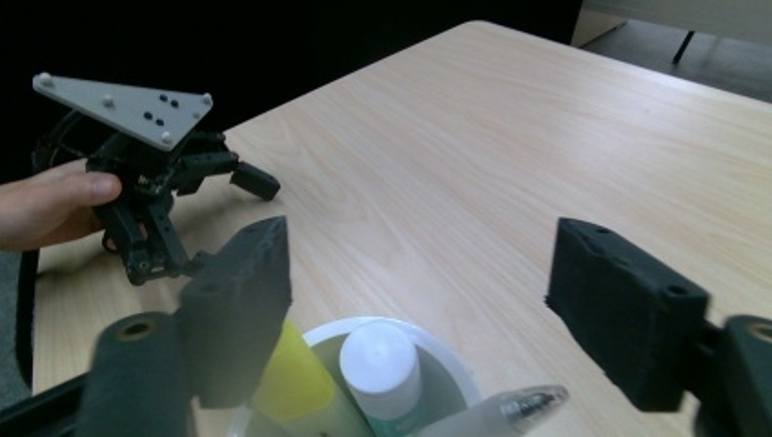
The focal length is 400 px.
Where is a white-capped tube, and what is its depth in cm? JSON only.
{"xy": [381, 363], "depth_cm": 12.7}
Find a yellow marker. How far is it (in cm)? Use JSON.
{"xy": [297, 383], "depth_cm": 12.7}
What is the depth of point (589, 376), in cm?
21.4
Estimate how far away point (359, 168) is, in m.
0.376
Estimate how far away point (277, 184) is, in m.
0.351
